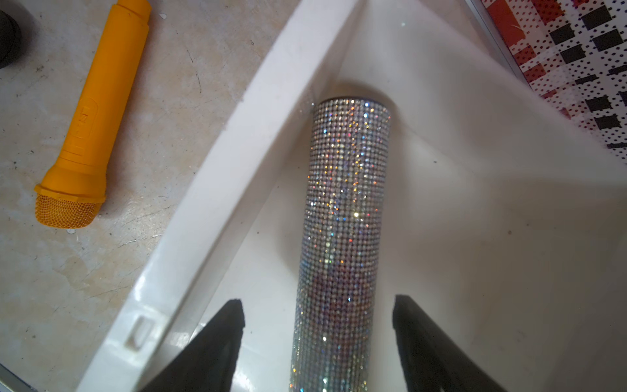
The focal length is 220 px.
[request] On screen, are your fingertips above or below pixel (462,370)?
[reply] above
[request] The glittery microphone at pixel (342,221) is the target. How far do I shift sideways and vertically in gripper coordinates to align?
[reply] right by 0.012 m, up by 0.029 m
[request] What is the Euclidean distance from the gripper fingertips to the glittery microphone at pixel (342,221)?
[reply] 0.042 m
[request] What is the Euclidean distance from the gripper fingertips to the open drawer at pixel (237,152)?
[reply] 0.072 m
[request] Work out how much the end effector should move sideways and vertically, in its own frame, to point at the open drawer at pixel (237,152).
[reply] left by 0.026 m, up by 0.067 m
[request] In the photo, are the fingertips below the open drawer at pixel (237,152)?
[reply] yes
